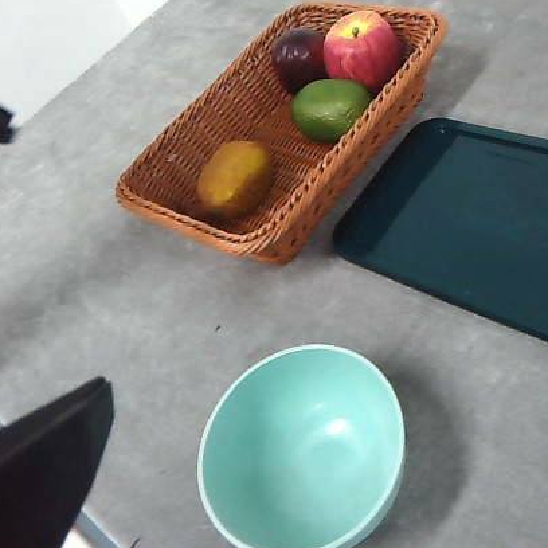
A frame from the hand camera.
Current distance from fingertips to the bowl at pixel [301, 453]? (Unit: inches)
10.9 in.
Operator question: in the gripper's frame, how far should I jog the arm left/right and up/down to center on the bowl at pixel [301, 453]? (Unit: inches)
0.8 in to the left / 7.3 in down.
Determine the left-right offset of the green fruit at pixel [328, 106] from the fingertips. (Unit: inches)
0.2 in to the left.
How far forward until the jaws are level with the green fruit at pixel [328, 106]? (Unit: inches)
16.4 in.
